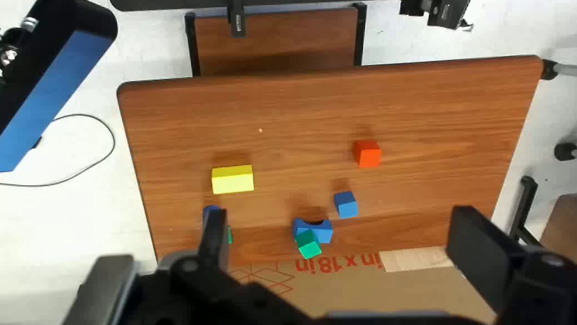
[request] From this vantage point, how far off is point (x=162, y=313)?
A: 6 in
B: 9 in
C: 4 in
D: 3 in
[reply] C: 4 in
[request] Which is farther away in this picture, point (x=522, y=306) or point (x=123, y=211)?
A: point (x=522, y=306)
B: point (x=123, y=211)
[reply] B: point (x=123, y=211)
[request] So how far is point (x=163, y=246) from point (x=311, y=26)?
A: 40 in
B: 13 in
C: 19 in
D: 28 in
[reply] D: 28 in
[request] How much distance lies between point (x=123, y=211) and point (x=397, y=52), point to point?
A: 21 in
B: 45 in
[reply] B: 45 in
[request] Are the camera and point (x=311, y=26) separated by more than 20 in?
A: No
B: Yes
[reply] B: Yes
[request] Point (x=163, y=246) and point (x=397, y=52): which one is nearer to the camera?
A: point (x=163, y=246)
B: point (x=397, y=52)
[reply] A: point (x=163, y=246)
